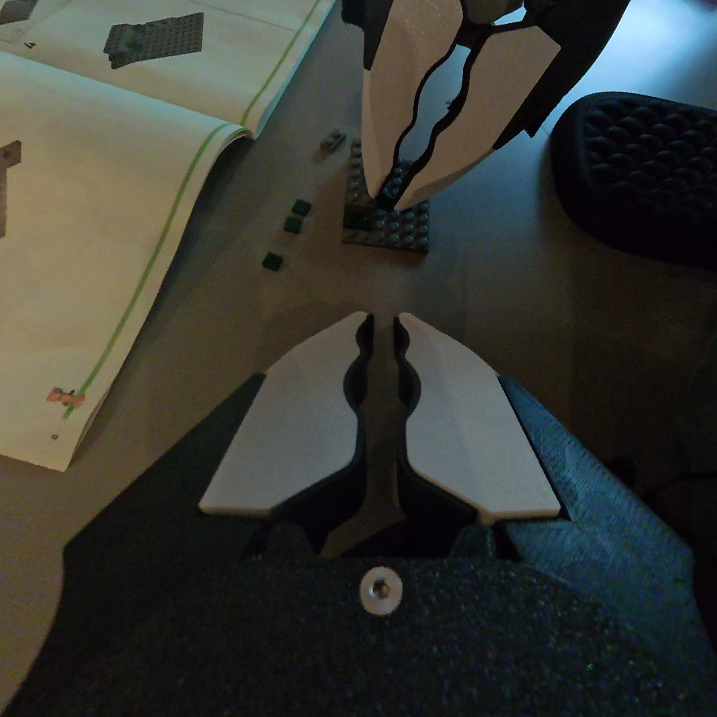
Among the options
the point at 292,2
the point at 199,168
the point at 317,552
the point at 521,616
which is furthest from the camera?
the point at 292,2

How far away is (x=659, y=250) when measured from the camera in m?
0.198

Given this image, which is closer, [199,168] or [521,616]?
[521,616]

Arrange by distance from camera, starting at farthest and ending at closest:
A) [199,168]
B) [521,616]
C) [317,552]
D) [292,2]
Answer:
[292,2], [199,168], [317,552], [521,616]

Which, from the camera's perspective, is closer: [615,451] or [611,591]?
[611,591]

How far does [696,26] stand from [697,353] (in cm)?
33.5

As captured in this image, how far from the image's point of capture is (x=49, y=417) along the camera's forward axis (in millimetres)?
158

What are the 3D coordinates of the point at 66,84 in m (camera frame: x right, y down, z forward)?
(-0.148, -0.141, 0.192)

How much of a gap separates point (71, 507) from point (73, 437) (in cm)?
2.7

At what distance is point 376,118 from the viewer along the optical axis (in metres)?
0.154

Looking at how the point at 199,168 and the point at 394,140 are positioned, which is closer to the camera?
the point at 394,140

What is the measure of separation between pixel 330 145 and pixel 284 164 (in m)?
0.030

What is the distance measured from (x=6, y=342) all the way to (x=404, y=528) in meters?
0.185

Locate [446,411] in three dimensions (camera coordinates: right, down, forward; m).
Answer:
(0.021, 0.012, 0.083)

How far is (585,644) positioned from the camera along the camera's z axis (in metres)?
0.044

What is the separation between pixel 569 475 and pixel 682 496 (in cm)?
14.7

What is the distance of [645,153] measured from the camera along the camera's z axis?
0.675 ft

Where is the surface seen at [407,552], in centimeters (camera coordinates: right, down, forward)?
(2.0, 7.5, 14.3)

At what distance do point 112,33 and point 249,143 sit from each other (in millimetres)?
116

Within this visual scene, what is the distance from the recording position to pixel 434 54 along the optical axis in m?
0.134

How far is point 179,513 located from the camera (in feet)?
0.217

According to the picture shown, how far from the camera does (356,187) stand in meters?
0.192

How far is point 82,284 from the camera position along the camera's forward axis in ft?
0.566
